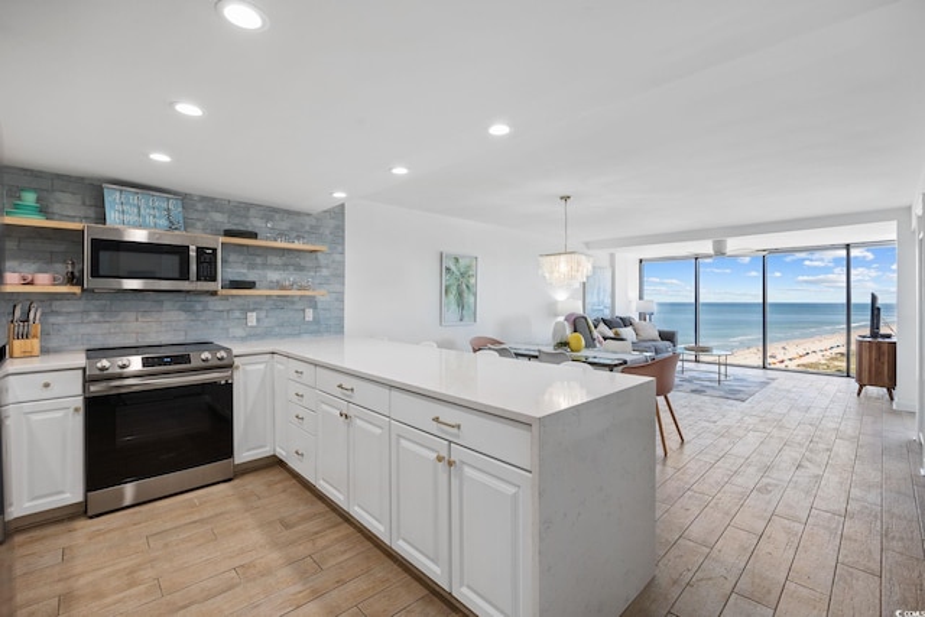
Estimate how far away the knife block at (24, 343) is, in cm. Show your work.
Opposite edges: (24, 322), (24, 358)
True size ≈ 21.3 cm
Apparent size = 358 − 322 = 36 px
Focal length ≈ 420 px
Depth = focal length × true size ÷ apparent size = 420 × 21.3 ÷ 36 = 248.5 cm
